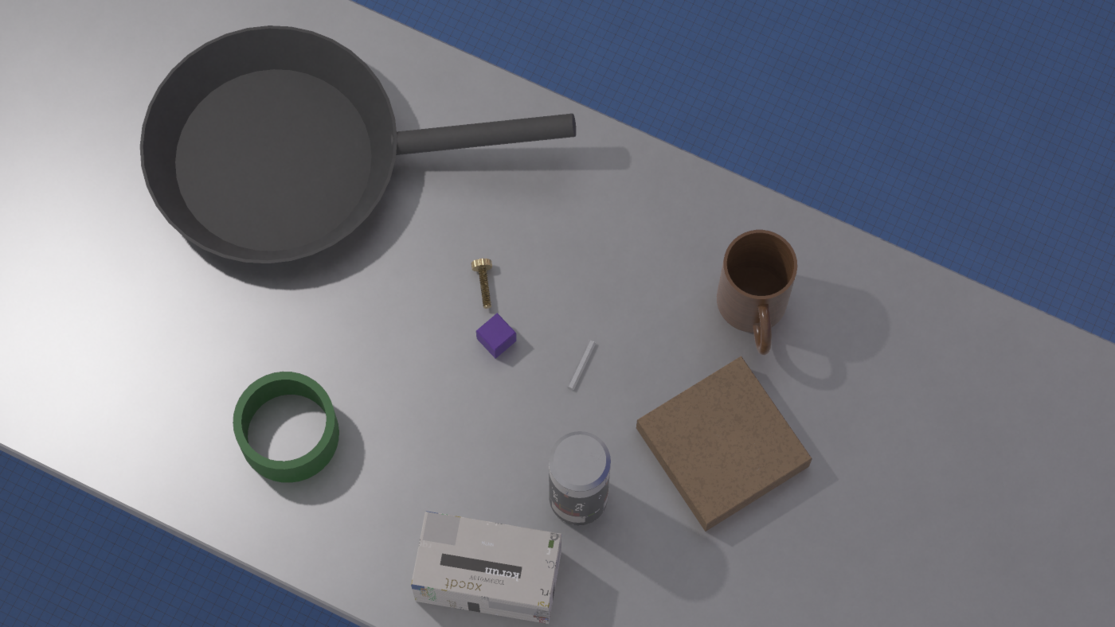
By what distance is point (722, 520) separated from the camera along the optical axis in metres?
2.170

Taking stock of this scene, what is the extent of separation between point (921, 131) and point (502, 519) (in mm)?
1235

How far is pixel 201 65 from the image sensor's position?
2.279m

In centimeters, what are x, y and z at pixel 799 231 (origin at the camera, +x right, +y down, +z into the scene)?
(22.8, -7.8, 226.0)

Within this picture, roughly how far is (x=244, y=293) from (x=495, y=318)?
0.239m

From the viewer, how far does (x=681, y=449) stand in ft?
7.093

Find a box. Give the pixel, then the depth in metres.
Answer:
(723, 443), 2.164 metres

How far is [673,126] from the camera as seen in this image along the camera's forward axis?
3201mm

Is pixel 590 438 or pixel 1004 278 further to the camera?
pixel 1004 278

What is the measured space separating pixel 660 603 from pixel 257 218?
0.524 m

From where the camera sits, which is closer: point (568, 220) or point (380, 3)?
point (568, 220)

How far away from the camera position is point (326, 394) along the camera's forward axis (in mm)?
2159

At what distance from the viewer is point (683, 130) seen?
3.199 metres

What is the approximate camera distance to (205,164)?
2.276 meters

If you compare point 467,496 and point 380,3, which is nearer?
point 467,496

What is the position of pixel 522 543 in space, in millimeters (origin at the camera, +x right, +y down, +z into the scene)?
(-31, 201, 2092)

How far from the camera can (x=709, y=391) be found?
2.179 metres

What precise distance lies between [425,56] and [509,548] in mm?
514
